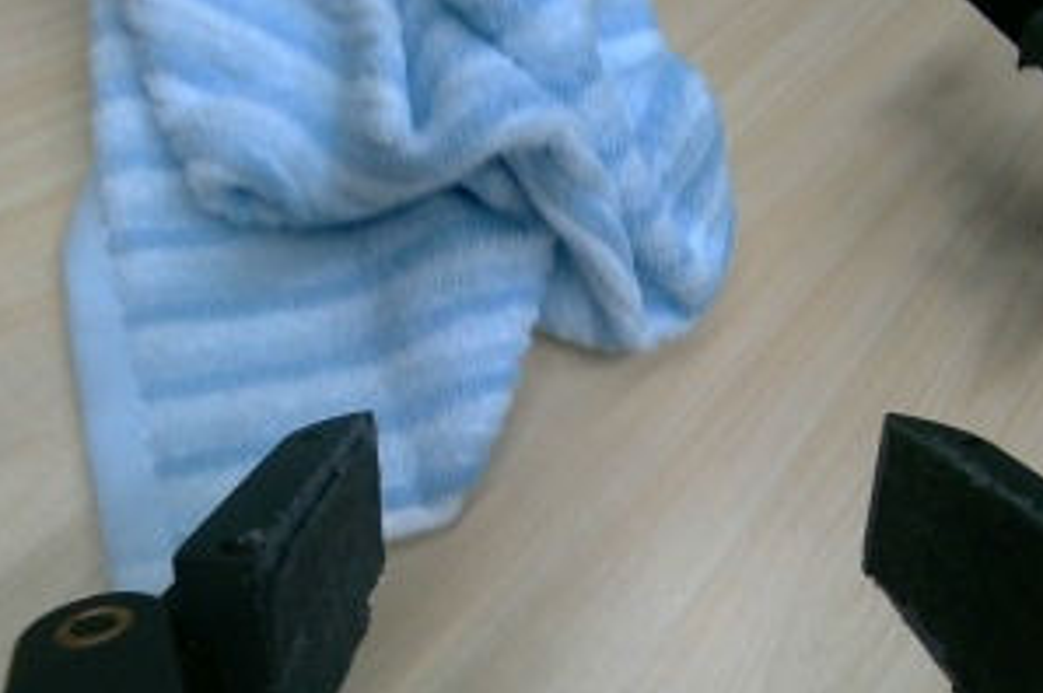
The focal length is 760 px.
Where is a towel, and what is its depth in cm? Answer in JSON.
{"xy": [407, 180], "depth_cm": 15.3}
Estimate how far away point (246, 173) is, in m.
0.164
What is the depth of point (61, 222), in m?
0.182
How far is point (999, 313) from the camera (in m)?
0.290
